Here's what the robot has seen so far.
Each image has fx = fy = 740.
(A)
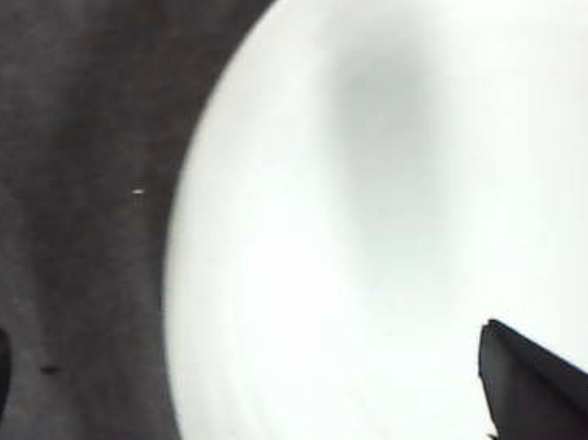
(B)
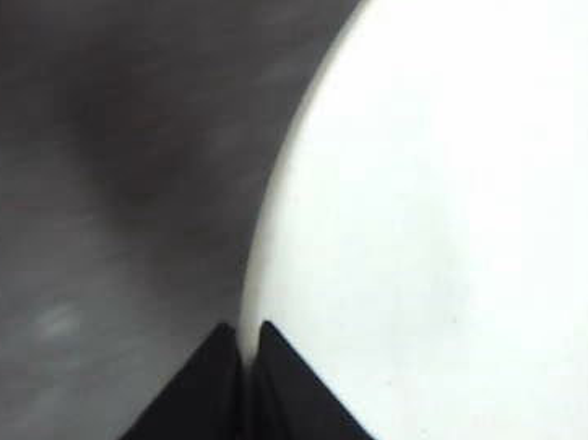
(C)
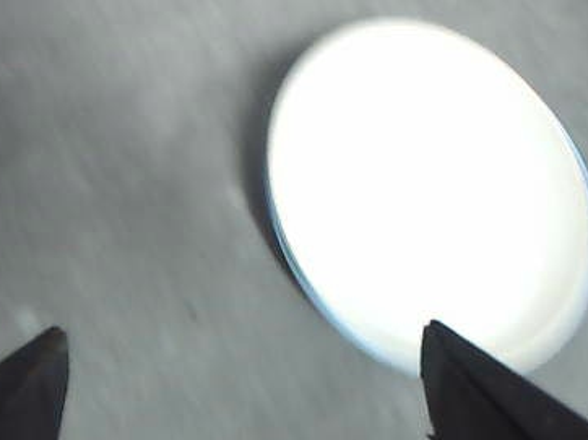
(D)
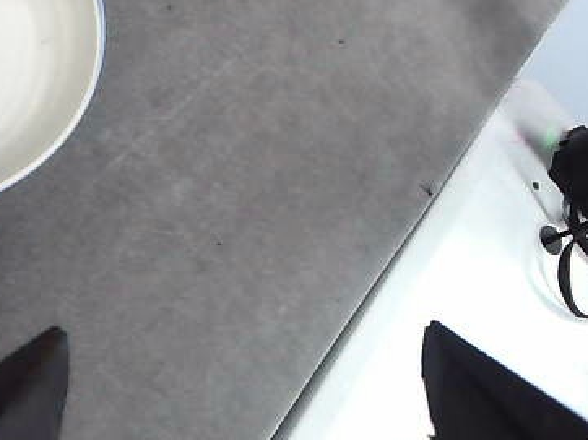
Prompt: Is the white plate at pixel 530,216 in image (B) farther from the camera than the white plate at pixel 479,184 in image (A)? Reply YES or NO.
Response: NO

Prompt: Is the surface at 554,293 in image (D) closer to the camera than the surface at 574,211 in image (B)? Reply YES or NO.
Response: NO

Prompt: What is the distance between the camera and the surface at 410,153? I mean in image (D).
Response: ~45.5 cm

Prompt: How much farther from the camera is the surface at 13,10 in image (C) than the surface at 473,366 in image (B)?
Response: 24.7 cm

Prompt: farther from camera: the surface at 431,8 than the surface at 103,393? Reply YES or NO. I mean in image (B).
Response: NO

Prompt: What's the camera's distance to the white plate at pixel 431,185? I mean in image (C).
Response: ~44.1 cm

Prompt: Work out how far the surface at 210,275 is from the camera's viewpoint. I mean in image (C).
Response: ~38.9 cm

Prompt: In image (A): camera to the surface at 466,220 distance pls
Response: ~20.1 cm

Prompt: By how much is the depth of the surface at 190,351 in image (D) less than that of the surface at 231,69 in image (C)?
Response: 8.5 cm

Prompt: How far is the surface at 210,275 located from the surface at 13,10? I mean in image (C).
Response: ~18.4 cm

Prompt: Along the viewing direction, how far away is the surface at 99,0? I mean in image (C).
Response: ~41.5 cm

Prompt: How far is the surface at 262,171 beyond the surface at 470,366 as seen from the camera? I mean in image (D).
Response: ~28.5 cm

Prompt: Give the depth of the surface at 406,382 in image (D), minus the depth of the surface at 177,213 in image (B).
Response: 13.7 cm

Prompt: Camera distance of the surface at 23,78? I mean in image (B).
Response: ~25.3 cm

